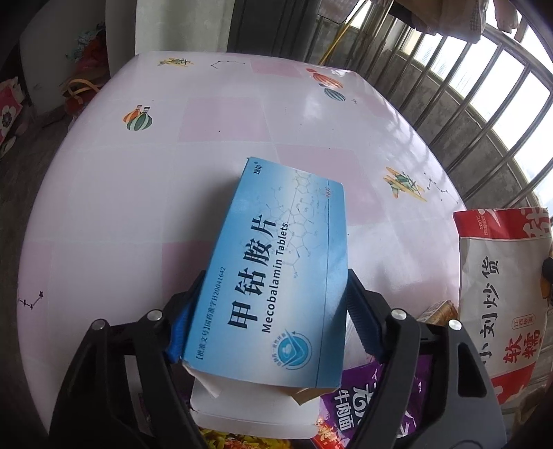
From this vantage point, how far off is the spot at pixel 348,328? Measure in cm. A rough figure will do.

13 cm

Measure how far the spot at pixel 116,224 and the spot at pixel 400,282 are from each other. Measure in cm. A rough figure will do.

23 cm

is the spot at pixel 116,224 behind the spot at pixel 145,318 depth-wise
Yes or no?

yes

Please give distance of the spot at pixel 402,264 from the spot at pixel 145,318. Measure in cm. A rough figure will do.

19 cm

Hey, which is nearer the camera, the spot at pixel 250,50 or the spot at pixel 400,282?

the spot at pixel 400,282

what is distance of the spot at pixel 402,264 to the camera
Measure in cm. A rough figure will do.

17 cm

Say how far the spot at pixel 250,50 is from the spot at pixel 232,102. Measure in cm. A rough figure will do.

69 cm

